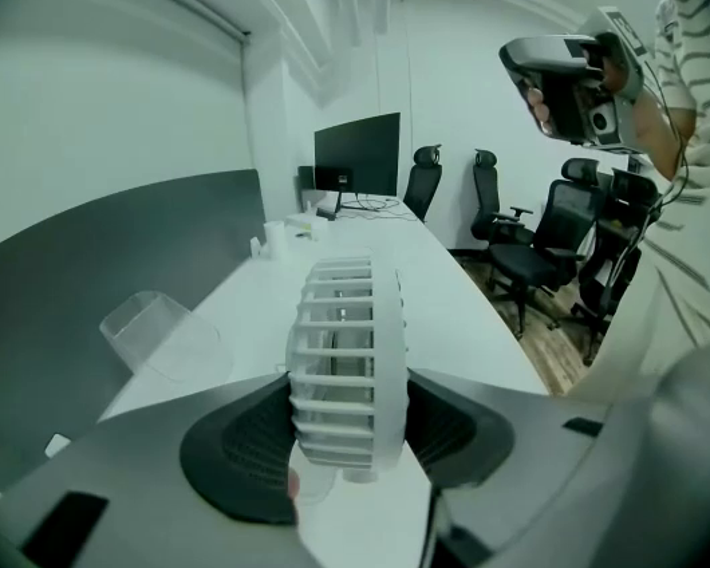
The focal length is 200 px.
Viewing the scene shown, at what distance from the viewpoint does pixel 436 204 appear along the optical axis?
6.293 feet

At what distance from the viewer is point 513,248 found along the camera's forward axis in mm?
1296

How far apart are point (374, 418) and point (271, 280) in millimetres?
428

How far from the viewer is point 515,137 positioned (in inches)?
59.87

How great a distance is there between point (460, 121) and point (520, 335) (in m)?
1.937

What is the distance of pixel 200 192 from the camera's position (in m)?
0.321

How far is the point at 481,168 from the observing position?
4.999 feet

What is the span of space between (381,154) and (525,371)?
0.905 metres

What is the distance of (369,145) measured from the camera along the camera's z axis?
814 mm

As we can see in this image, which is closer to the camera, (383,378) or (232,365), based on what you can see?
(383,378)

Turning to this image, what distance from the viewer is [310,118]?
1.155 meters

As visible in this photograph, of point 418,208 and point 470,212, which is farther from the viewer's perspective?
point 470,212

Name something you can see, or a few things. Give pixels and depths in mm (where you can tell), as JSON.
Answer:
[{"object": "clear plastic cup", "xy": [162, 335]}, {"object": "small white fan", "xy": [346, 367]}, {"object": "monitor", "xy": [357, 157], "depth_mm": 884}]

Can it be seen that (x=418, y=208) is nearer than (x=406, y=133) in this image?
Yes

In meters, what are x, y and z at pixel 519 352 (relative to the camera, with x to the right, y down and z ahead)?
(0.250, 0.108, 0.257)

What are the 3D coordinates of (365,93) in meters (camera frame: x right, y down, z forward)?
(0.108, -1.712, 1.390)

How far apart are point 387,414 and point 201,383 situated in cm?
27.4

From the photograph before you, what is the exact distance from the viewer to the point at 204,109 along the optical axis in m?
0.486
